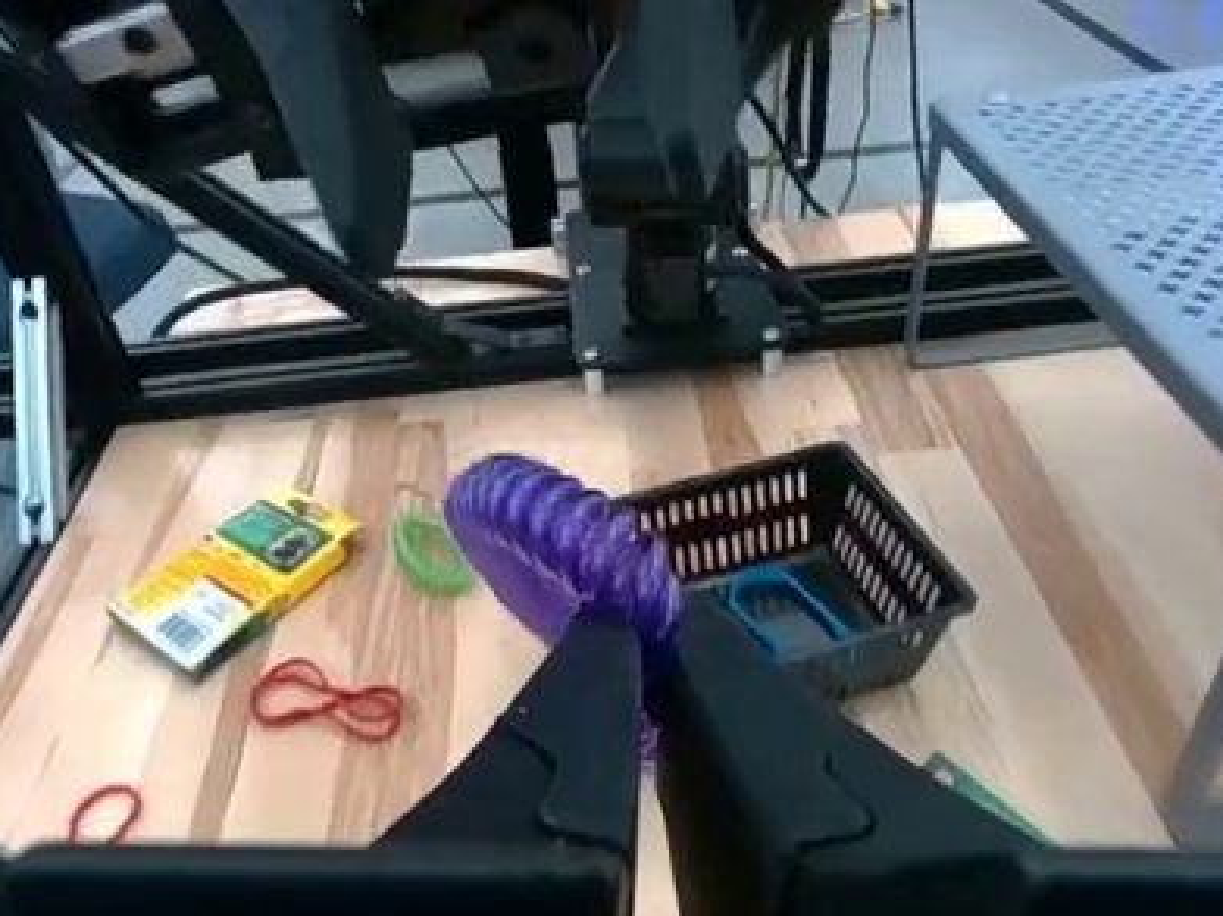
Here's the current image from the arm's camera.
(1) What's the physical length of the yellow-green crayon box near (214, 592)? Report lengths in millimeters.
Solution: Roughly 111 mm at its longest.
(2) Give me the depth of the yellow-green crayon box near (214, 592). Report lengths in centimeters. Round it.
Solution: About 50 cm.
